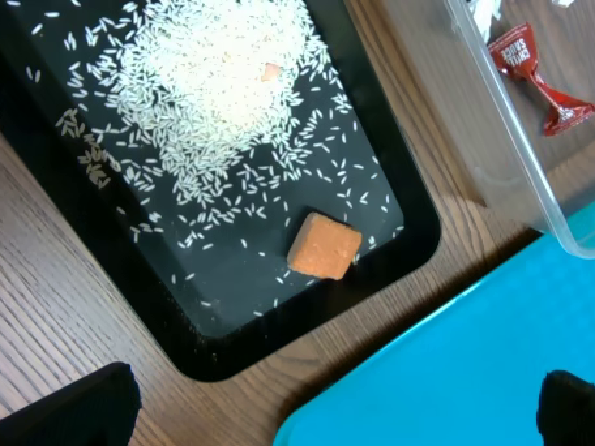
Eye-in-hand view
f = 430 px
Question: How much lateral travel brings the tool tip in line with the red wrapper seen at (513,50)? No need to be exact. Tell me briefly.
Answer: Best guess: 11 cm right.

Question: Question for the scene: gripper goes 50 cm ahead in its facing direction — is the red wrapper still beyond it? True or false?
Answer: false

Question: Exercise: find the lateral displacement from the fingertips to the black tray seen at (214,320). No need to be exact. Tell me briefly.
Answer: Roughly 9 cm left.

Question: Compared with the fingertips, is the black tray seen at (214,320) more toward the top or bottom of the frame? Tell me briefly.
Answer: The black tray seen at (214,320) is closer to the top edge than the fingertips.

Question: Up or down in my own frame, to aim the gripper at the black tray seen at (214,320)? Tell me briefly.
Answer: Shift down.

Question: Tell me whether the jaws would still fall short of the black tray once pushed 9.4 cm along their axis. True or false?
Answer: true

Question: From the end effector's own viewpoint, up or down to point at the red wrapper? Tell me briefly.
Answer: Up, in its own frame.

